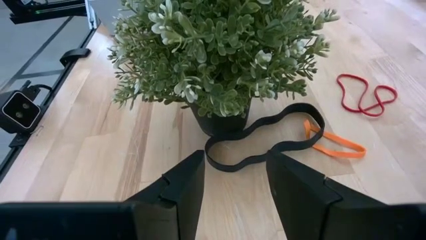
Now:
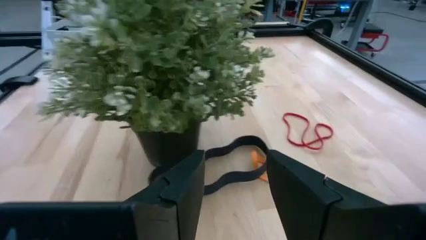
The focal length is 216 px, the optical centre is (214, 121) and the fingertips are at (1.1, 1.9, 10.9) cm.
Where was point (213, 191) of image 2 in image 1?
[262, 161]
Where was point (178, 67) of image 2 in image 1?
[239, 51]
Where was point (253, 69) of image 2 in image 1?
[317, 41]
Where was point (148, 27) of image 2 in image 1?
[208, 10]
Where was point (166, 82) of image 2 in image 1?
[225, 63]
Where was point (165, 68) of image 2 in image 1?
[226, 53]
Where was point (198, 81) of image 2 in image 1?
[261, 65]
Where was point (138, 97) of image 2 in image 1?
[202, 84]
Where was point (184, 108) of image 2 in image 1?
[247, 93]
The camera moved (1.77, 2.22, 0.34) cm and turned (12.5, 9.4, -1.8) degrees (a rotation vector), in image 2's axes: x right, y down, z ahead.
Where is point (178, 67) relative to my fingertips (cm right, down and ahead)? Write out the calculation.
In image 1: (239, 51)
Lens distortion: small
Corrected for the turn = (239, 51) rotated by (-12.5, -9.4, 1.8) degrees = (204, 101)
Disparity in y = 101 − 67 = 34 px
Pixels from centre = 101 − 121 = -20 px
Depth = (focal length × move down − pixels from centre × move ahead) ÷ disparity = (216 × 2.22 − (-20) × 0.34) ÷ 34 = (479.52 − (-6.8)) ÷ 34 = 486.32 ÷ 34 = 14.3 cm
Right of the camera = (x − centre x) × depth ÷ focal length = (178 − 214) × 14.3 ÷ 216 = -2.4 cm
Down from the camera = (y − centre y) × depth ÷ focal length = (67 − 121) × 14.3 ÷ 216 = -3.6 cm
Offset = (right, down, depth) − fingertips = (-2.4, -3.6, 14.3) − (1.1, 1.9, 10.9) = (-3.5, -5.5, 3.4) cm
Between the fingers? no
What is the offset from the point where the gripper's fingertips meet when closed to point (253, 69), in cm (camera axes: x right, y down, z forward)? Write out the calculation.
In image 1: (317, 41)
Lens distortion: small
Corrected for the turn = (317, 41) rotated by (-12.5, -9.4, 1.8) degrees = (274, 97)
Disparity in y = 97 − 69 = 28 px
Pixels from centre = 97 − 121 = -24 px
Depth = (focal length × move down − pixels from centre × move ahead) ÷ disparity = (216 × 2.22 − (-24) × 0.34) ÷ 28 = (479.52 − (-8.16)) ÷ 28 = 487.68 ÷ 28 = 17.4 cm
Right of the camera = (x − centre x) × depth ÷ focal length = (253 − 214) × 17.4 ÷ 216 = 3.1 cm
Down from the camera = (y − centre y) × depth ÷ focal length = (69 − 121) × 17.4 ÷ 216 = -4.2 cm
Offset = (right, down, depth) − fingertips = (3.1, -4.2, 17.4) − (1.1, 1.9, 10.9) = (2.0, -6.1, 6.5) cm
Between the fingers? no
